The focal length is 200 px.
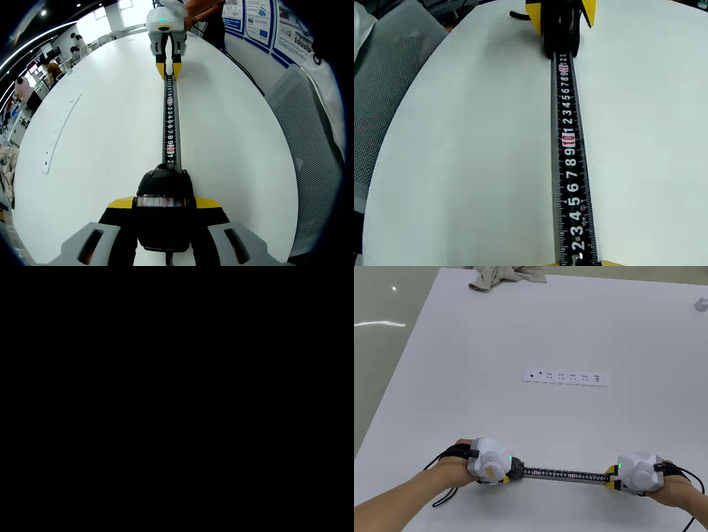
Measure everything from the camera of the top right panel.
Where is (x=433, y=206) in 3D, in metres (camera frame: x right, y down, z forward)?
(-0.094, 0.060, 0.159)

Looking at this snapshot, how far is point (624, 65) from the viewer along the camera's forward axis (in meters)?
0.22

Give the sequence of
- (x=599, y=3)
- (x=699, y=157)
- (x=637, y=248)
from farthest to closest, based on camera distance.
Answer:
(x=599, y=3) > (x=699, y=157) > (x=637, y=248)

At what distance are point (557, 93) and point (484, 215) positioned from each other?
128 millimetres

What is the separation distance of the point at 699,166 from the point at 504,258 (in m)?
0.18

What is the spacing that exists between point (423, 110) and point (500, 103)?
119 mm

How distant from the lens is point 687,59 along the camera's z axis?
223 mm

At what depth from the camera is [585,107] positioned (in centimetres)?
18.8

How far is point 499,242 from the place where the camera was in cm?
12.9

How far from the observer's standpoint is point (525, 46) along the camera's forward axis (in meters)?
0.28

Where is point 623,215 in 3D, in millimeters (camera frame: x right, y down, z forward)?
(65, 58, 122)

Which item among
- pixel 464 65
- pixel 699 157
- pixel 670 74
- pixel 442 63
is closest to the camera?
pixel 699 157

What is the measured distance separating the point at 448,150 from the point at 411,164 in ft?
0.18

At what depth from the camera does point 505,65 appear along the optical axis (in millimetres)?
258

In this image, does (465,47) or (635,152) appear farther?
(465,47)

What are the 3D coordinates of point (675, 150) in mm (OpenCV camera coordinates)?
(126, 11, 142)

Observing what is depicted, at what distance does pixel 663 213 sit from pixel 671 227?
13 millimetres

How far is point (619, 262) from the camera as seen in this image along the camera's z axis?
0.338ft

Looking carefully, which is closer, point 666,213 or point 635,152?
point 666,213

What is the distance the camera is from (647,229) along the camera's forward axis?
0.365 ft

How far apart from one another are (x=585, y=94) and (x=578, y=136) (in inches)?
2.48

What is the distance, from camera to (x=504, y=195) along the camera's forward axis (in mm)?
151

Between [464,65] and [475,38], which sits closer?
[464,65]
